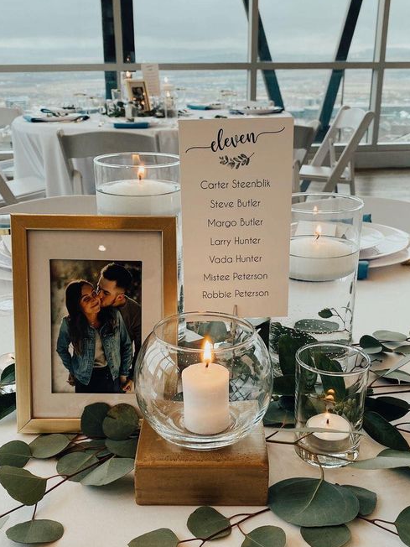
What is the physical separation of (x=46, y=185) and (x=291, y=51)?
12.3 ft

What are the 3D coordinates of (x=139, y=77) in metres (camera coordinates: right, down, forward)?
(-0.41, -1.23, 4.06)

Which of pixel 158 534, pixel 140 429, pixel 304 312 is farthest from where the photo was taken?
pixel 304 312

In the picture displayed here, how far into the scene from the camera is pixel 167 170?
0.80 meters

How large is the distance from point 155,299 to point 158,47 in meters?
5.93

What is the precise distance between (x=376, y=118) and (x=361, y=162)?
1.43 feet

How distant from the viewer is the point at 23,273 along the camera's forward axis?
2.03 ft

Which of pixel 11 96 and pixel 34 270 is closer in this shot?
pixel 34 270

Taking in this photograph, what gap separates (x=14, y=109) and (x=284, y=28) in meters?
3.08

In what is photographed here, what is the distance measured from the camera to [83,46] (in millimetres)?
5910

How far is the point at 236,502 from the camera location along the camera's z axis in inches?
20.4

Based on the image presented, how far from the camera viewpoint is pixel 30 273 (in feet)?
2.04

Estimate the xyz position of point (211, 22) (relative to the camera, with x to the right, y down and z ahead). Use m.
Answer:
(0.07, -2.37, 6.13)

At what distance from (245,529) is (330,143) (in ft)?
12.4

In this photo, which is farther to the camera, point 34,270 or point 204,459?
point 34,270

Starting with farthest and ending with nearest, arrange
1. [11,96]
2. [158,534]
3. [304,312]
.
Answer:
[11,96]
[304,312]
[158,534]

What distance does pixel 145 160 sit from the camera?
851 mm

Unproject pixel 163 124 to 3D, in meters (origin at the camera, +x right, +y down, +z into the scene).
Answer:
(-0.23, -0.81, 3.49)

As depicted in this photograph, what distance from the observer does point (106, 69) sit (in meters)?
5.87

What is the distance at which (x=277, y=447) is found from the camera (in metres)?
0.61

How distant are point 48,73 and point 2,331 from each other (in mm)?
5624

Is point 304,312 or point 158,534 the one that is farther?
point 304,312

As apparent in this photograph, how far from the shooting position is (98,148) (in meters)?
2.78
